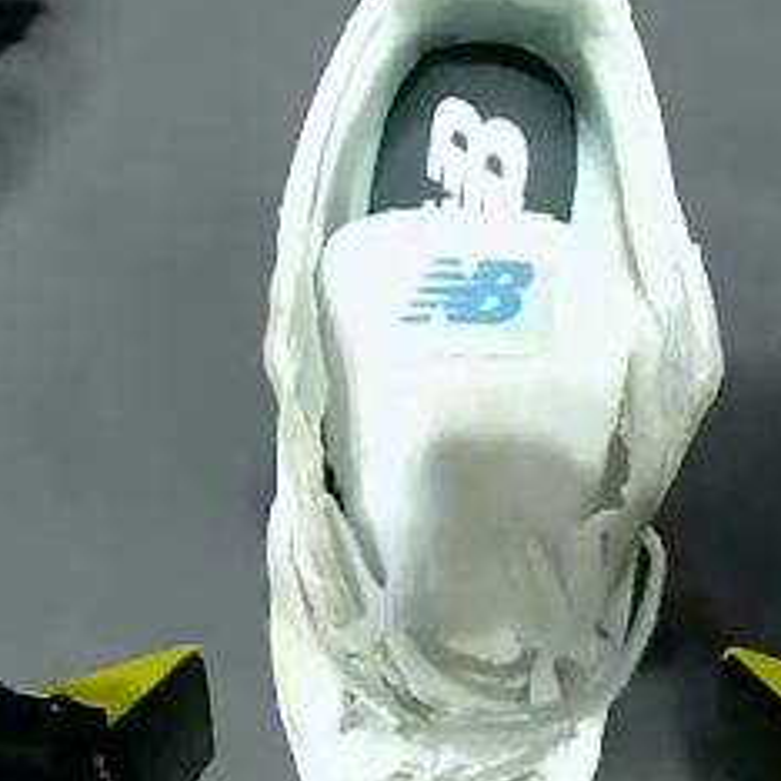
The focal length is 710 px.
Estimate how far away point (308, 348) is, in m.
0.148
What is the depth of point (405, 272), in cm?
14.7
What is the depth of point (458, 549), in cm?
14.0
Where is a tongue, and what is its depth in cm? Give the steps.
Position in the image: (475, 328)
Edges: (478, 215), (478, 655)
Apparent size = 655 - 215 = 440 px
Real size ~ 9.4 cm
Distance = focal length * real size / apparent size = 710 * 9.4 / 440 = 15.2 cm
